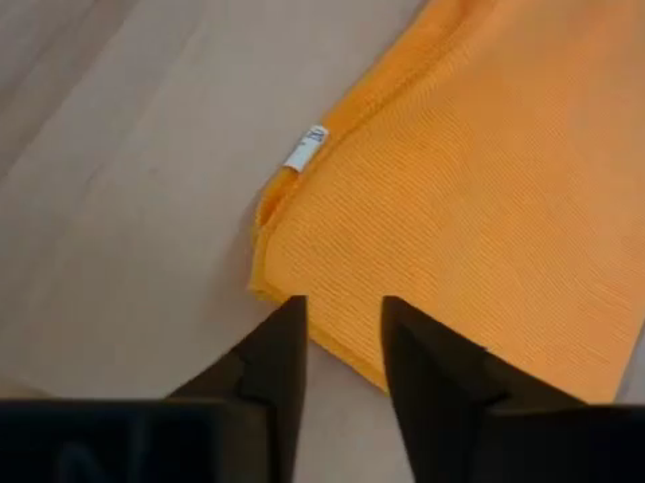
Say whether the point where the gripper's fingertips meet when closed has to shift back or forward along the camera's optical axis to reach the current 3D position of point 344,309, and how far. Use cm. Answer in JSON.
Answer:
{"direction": "forward", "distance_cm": 4.7}

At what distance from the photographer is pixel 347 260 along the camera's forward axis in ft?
0.521

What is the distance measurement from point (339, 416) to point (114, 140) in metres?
0.114

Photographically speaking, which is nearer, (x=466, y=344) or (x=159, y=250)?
(x=466, y=344)

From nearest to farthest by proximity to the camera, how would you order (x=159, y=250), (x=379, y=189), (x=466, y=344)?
(x=466, y=344), (x=159, y=250), (x=379, y=189)

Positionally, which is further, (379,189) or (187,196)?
(379,189)

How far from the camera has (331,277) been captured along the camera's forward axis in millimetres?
156

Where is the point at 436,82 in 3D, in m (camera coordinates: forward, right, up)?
(0.182, 0.047, 0.066)

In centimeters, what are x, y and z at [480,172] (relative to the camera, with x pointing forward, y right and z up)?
(19.2, 6.9, 3.0)

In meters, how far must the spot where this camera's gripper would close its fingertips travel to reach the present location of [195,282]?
0.045

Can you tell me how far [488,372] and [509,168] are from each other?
0.511 ft

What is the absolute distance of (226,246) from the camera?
0.406 feet

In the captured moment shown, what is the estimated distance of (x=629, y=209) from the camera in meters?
0.238

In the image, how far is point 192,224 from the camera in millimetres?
119

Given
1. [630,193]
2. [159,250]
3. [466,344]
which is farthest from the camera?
[630,193]

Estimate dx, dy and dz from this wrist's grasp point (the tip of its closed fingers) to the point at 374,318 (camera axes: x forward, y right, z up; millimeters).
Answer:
(51, 11, -8)

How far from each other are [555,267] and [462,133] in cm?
8.2

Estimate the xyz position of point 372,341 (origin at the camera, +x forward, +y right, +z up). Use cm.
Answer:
(15.8, 1.8, -3.6)

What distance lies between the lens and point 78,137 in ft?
0.354

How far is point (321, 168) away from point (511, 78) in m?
0.108

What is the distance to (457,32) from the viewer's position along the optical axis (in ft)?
0.613

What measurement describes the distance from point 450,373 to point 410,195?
113 millimetres

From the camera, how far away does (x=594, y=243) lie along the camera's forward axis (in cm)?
22.4

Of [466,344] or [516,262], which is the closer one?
[466,344]

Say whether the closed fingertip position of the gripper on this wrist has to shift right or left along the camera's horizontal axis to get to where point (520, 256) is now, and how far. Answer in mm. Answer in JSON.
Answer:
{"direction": "right", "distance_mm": 83}

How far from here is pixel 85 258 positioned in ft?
0.351

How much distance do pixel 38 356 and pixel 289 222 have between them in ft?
0.271
